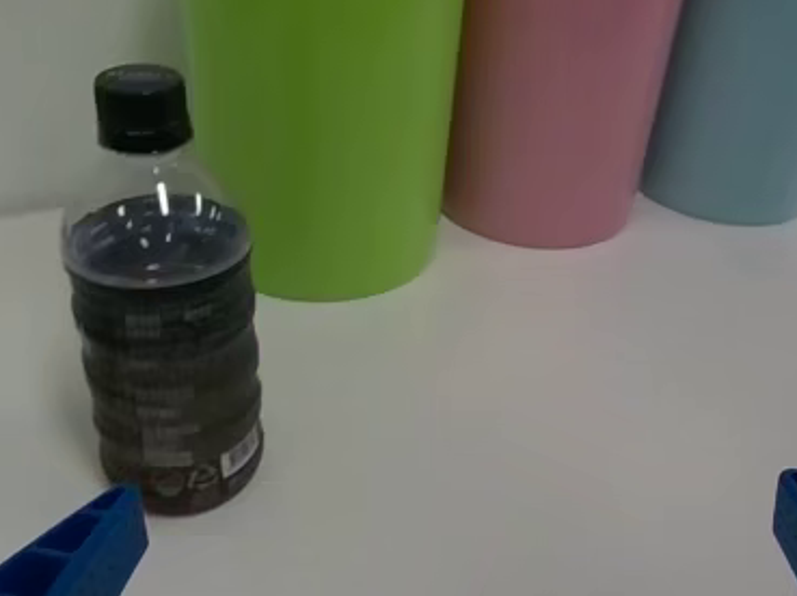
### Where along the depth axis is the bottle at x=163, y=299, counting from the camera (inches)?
Approximately 11.8 in.

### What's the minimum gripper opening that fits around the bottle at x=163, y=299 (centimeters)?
Approximately 6.2 cm.

